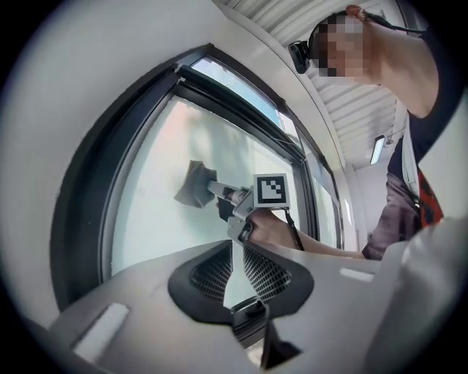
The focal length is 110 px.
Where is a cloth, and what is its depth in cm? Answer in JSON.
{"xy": [194, 187], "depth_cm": 25.4}
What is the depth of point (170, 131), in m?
0.288
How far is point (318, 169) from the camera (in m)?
1.558
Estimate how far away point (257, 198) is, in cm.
19.9
